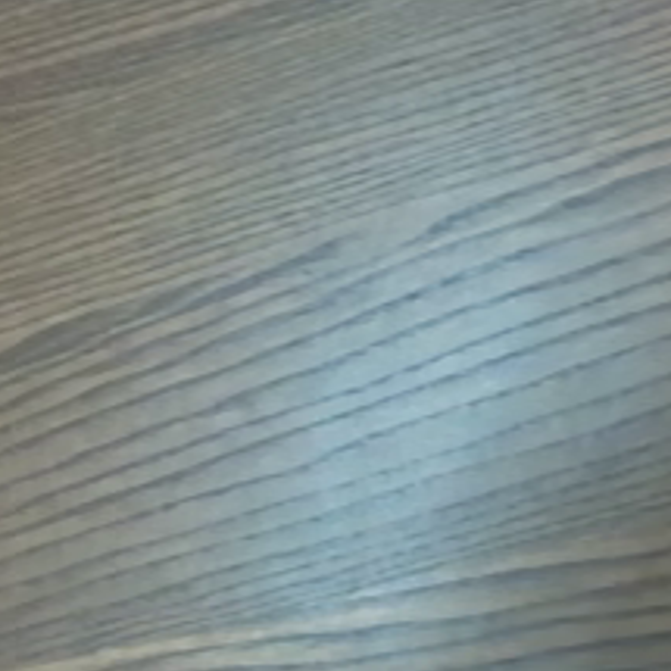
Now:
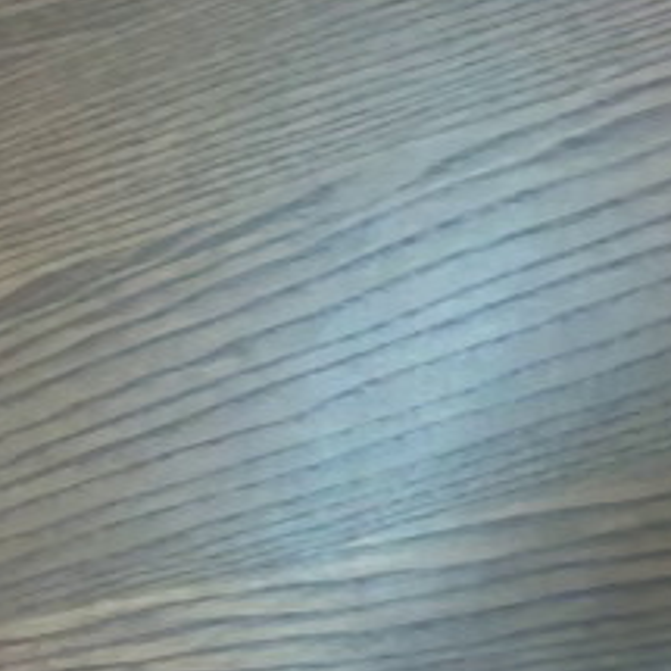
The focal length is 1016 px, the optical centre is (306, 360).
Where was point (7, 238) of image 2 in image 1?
[17, 288]
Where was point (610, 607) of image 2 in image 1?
[609, 661]
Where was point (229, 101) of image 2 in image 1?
[237, 157]
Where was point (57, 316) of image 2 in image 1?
[65, 366]
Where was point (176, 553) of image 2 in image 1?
[179, 603]
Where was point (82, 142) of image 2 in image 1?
[92, 195]
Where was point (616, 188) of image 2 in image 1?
[615, 248]
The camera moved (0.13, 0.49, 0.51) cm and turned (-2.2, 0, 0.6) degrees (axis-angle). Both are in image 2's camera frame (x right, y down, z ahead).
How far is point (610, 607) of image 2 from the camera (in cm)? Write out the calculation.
Match in image 1: (609, 661)
Lens distortion: small
Without the rotation = (609, 661) rotated by (2.2, 0, -0.6) degrees = (609, 616)
Parallax in y = 616 − 607 = 9 px, too small to triangulate
Estimated depth ≈ 32.3 cm
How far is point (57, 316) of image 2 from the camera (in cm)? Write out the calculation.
Match in image 1: (65, 366)
Lens distortion: small
Without the rotation = (65, 366) rotated by (2.2, 0, -0.6) degrees = (65, 330)
Parallax in y = 330 − 316 = 14 px
Pixels from centre = 330 − 360 = -30 px
Depth = (focal length × move down − pixels from centre × move ahead) / parallax = (1016 × 0.49 − (-30) × 0.51) / 14 = (497.84 − (-15.3)) / 14 = 513.14 / 14 = 36.7 cm
